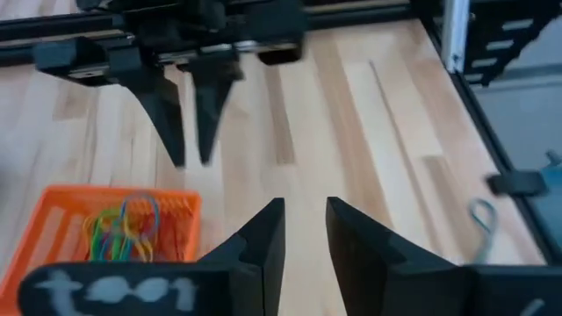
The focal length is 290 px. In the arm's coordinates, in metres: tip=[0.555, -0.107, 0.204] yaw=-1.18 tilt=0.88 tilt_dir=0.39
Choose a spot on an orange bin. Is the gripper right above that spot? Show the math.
Orange bin: at (54, 241)
Where the gripper would land: (295, 282)
Error right in the picture ≈ -0.233 m
Error up in the picture ≈ 0.032 m
Picture right, in the arm's axes = (cos(yaw), sin(yaw)) = (cos(-1.18), sin(-1.18)) = (0.381, -0.925)
Picture up, in the arm's axes = (-sin(yaw), cos(yaw)) = (0.925, 0.381)
Move = error right × picture right + error up × picture up = -0.233 × (0.381, -0.925) + 0.032 × (0.925, 0.381) = (-0.059, 0.228) m
New position = tip + move = (0.555, -0.107) + (-0.059, 0.228) = (0.496, 0.121) m
Length of the move = √((-0.059)² + 0.228²) = 0.236 m
Lined up (within 0.02 m)? 0.236 ≥ 0.02, so no
